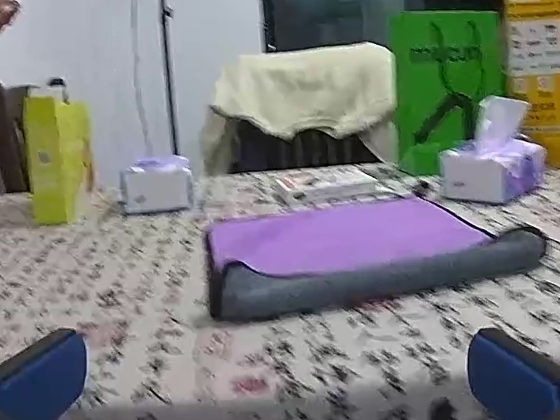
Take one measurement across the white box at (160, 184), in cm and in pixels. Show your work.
Real span ≈ 10.5 cm
Edge pixels: (120, 188), (193, 181)
Span in pixels = sqrt((193 - 120)^2 + (188 - 181)^2) = 73 px
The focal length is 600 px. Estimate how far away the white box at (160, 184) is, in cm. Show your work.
Depth = focal length * real span / span in pixels = 600 * 10.5 / 73 = 86.3 cm
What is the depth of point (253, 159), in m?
1.79
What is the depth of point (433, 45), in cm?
93.5
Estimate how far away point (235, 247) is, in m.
0.62
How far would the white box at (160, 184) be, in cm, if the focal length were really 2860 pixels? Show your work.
Depth = focal length * real span / span in pixels = 2860 * 10.5 / 73 = 411.4 cm
